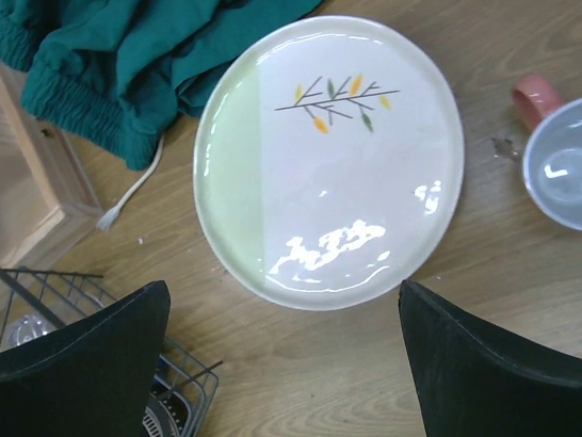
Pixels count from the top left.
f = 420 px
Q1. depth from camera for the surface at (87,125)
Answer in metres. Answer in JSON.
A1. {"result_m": 0.417}

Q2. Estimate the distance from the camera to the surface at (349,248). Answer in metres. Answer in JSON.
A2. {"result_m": 0.295}

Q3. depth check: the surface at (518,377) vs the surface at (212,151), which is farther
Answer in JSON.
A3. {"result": "surface at (212,151)"}

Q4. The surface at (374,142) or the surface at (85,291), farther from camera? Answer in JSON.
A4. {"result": "surface at (85,291)"}

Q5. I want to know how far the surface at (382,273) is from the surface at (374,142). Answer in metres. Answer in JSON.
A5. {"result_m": 0.090}

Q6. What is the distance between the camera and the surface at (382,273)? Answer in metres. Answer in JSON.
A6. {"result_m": 0.281}

